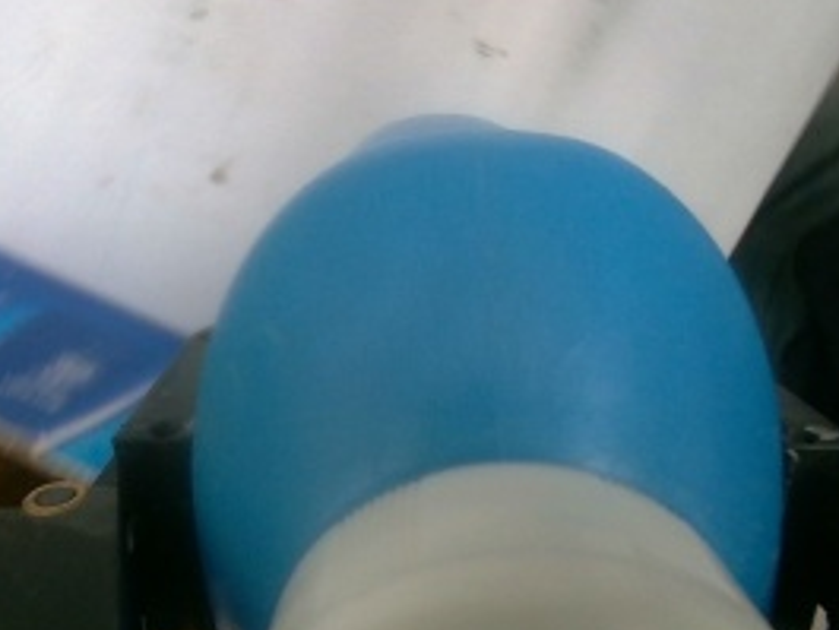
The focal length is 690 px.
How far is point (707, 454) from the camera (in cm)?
6.7
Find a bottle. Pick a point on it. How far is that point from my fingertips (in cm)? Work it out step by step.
Where the fingertips would meet: at (438, 391), depth: about 11.4 cm
Bottle: at (489, 438), depth: about 6.3 cm
Forward = object depth - fingertip depth = 6.3 - 11.4 = -5.1 cm
Right of the fingertips: about 0.0 cm
Down from the fingertips: about 0.1 cm
Distance = sqrt(forward^2 + right^2 + down^2) = sqrt((-5.1)^2 + 0.0^2 + 0.1^2) = 5.1 cm
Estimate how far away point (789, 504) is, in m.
0.078
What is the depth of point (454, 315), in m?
0.067
